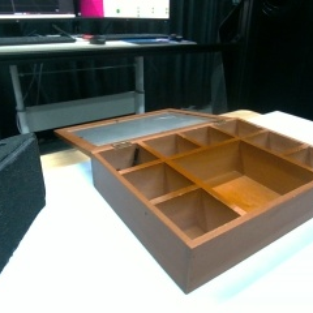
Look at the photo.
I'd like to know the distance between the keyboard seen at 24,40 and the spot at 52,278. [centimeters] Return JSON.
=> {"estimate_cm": 132.5}
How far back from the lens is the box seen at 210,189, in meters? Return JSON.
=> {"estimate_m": 0.278}
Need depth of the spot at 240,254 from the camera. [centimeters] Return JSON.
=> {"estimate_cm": 25.4}
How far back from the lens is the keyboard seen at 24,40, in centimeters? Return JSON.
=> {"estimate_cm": 129.0}
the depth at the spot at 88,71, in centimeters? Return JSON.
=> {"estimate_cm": 208.7}
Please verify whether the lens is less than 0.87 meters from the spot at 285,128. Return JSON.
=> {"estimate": true}
